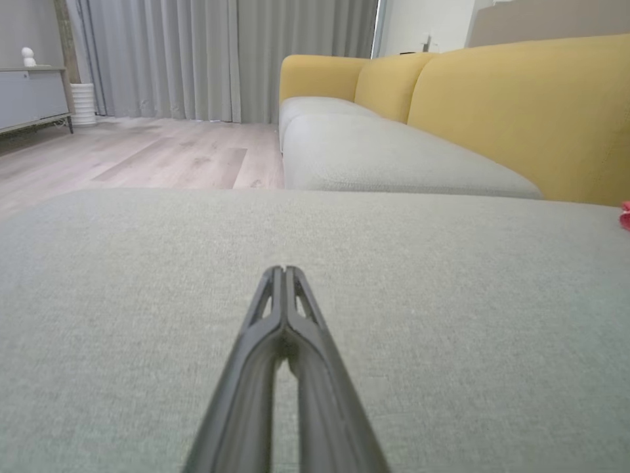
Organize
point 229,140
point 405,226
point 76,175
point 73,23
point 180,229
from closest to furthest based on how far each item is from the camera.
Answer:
point 180,229
point 405,226
point 76,175
point 229,140
point 73,23

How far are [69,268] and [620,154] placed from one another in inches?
37.85

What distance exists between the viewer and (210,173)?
177.1 centimetres

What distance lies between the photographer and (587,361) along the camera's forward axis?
8.72 inches

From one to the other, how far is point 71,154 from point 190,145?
31.16 inches

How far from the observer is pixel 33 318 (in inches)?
7.68

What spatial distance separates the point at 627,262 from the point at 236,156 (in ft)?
6.914

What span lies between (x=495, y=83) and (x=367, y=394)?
1.152m

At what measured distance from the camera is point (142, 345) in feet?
0.617

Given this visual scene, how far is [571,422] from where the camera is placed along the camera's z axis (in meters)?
0.183

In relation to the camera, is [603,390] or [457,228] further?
[457,228]

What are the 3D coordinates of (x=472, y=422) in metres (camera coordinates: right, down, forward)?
(0.086, 0.101, 0.177)

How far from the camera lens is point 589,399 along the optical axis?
0.197 meters

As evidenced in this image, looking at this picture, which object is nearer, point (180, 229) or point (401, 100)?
point (180, 229)

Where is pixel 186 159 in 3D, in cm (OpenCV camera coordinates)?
(-81.6, -49.3, 198.6)

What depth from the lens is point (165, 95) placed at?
3.400 meters

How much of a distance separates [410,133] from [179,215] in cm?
103.0

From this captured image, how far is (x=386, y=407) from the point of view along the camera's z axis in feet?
0.581

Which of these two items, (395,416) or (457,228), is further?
(457,228)

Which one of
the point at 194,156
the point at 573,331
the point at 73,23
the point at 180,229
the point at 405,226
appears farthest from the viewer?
the point at 73,23

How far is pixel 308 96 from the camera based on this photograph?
277.3cm

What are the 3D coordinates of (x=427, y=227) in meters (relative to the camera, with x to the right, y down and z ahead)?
(0.123, -0.009, 0.368)

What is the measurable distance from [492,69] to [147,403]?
1.275 m
